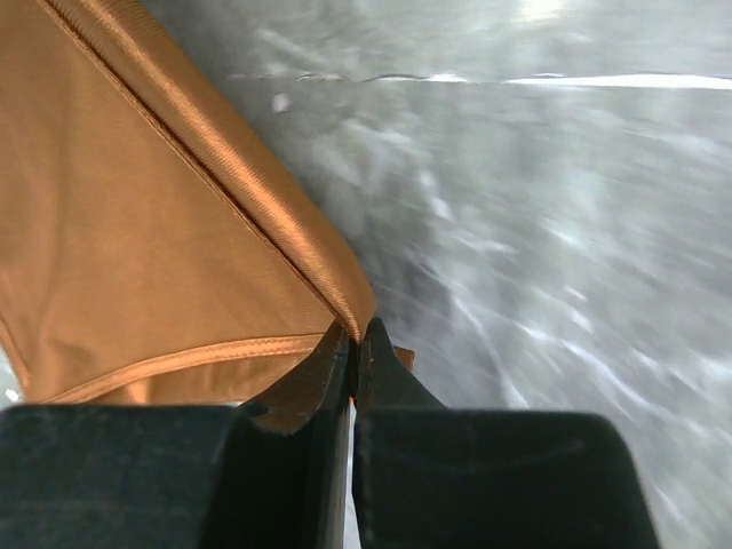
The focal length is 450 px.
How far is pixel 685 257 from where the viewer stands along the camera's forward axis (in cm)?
14.3

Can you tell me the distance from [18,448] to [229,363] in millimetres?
174

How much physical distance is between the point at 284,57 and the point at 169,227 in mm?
82

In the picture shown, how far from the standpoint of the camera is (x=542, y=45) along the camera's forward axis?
129 millimetres

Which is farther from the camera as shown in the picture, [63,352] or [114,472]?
[63,352]

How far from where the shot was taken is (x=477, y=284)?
0.163 meters

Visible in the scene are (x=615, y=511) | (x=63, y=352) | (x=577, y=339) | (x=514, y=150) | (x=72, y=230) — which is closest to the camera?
(x=615, y=511)

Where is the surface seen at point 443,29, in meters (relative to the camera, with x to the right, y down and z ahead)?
(0.020, -0.072, 0.133)

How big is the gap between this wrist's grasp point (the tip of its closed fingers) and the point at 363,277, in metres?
0.017

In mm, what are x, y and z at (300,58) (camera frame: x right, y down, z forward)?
(-24, -70, 146)

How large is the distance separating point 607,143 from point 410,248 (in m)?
0.071

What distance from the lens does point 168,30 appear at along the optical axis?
151mm

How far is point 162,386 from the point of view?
0.215 meters

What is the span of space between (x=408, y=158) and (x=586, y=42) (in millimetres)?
61

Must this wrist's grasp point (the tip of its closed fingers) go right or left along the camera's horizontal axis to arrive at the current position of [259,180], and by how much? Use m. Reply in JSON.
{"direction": "left", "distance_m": 0.030}

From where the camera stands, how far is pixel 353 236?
16.7 centimetres

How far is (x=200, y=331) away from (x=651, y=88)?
7.38 inches

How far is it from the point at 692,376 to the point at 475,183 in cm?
10.4

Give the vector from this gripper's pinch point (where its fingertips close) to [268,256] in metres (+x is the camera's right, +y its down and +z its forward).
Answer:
(-0.036, -0.024, 0.026)

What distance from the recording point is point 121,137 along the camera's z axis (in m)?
0.169

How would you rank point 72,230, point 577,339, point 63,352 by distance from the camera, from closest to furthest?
point 577,339 → point 72,230 → point 63,352

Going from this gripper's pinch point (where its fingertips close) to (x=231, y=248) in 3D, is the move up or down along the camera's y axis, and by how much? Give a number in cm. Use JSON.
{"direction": "up", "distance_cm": 2.8}

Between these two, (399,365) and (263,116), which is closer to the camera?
(399,365)

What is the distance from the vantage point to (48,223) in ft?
0.644

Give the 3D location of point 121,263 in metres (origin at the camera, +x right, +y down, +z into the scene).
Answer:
(-0.110, -0.004, 0.194)

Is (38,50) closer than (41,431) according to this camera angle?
No

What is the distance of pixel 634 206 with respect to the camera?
0.140 metres
